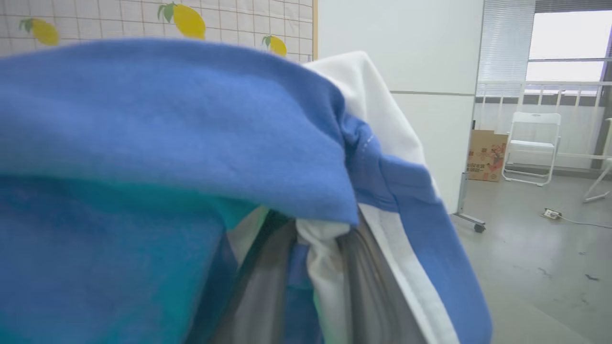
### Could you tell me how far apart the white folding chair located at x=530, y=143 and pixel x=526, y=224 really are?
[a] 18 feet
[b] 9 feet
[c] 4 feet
c

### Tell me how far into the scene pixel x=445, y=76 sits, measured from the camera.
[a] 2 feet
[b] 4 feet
b

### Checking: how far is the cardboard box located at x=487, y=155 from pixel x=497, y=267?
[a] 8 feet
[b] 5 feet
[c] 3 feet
b

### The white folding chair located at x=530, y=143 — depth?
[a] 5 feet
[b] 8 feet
b

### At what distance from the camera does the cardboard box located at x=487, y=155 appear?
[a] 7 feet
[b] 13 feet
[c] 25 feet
a

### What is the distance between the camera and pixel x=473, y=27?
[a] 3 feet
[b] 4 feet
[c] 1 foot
b

